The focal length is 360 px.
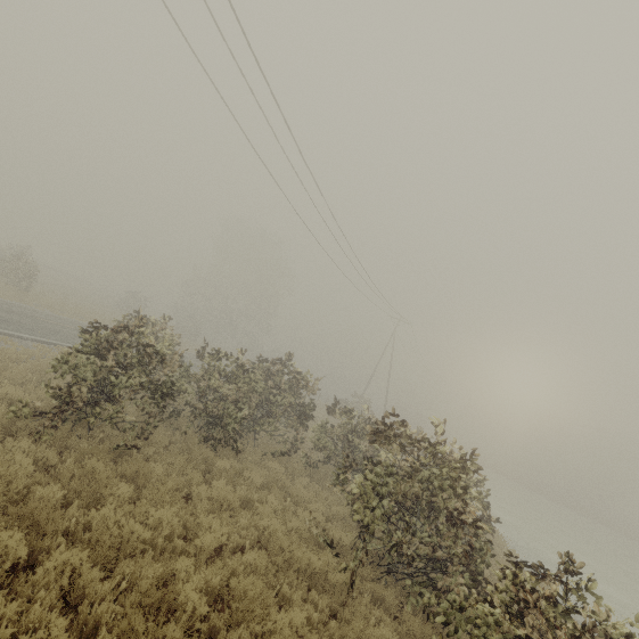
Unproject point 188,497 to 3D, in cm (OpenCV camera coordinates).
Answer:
(-304, 418, 868)

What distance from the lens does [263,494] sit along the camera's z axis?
9659 millimetres

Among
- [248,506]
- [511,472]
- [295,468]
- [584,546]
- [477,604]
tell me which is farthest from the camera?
[511,472]

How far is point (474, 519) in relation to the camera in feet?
21.2

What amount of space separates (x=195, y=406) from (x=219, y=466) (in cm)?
212

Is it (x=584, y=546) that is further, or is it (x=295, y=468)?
(x=584, y=546)

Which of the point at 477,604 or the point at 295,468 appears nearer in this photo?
the point at 477,604

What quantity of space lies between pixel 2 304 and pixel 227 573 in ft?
62.8

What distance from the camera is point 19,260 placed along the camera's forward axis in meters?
25.1

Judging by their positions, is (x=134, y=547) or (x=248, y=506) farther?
(x=248, y=506)

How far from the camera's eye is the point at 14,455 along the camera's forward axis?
23.2 feet

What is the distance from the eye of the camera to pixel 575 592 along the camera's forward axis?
4.80m

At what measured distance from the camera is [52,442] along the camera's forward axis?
25.7ft

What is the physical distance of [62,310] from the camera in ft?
86.2

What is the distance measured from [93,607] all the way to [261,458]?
28.7 feet

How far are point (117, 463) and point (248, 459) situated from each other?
13.6ft

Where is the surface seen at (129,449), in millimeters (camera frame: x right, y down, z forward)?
(-4269, 2952, 8455)

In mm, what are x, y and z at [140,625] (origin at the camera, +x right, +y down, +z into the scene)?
(-1959, 3390, 4108)

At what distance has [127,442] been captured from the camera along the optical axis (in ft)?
29.7

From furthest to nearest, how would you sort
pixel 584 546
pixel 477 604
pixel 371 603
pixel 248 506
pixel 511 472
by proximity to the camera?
pixel 511 472, pixel 584 546, pixel 248 506, pixel 371 603, pixel 477 604

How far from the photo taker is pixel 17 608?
381cm
